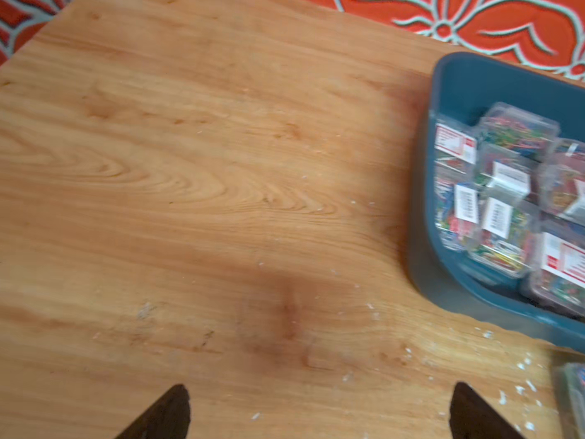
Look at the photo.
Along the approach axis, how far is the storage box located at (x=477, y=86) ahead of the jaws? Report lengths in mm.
263 millimeters

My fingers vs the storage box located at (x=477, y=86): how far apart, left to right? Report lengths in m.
right 0.163 meters

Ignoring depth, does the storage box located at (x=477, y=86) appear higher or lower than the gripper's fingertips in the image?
higher

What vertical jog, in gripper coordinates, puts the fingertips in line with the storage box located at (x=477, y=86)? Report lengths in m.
up 0.091 meters

